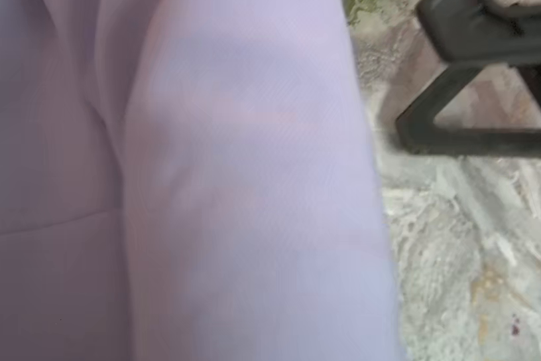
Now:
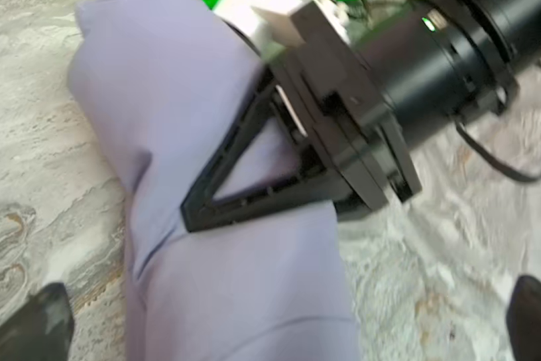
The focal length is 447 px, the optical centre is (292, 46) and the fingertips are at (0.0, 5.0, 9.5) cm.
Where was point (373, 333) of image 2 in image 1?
[419, 318]
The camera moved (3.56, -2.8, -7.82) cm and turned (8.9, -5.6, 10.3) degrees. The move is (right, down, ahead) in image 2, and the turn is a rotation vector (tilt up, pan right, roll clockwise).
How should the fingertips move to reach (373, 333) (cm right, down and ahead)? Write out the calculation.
Same point in image 1: (419, 318)
Lens distortion: small
With the camera's turn undone = (419, 318) rotated by (-8.9, 5.6, -10.3) degrees = (548, 401)
Disparity in x = 548 − 373 = 175 px
Pixels from centre = 548 − 292 = 256 px
Depth = (focal length × move right − pixels from centre × move ahead) ÷ disparity = (447 × 3.56 − 256 × (-7.82)) ÷ 175 = (1591.32 − (-2001.92)) ÷ 175 = 3593.24 ÷ 175 = 20.5 cm
Right of the camera ≈ 3.7 cm
Down from the camera ≈ 12.3 cm
Offset = (right, down, depth) − fingertips = (3.7, 12.3, 20.5) − (0.0, 5.0, 9.5) = (3.7, 7.3, 11.0) cm
Would closing now pinch that exact spot? no
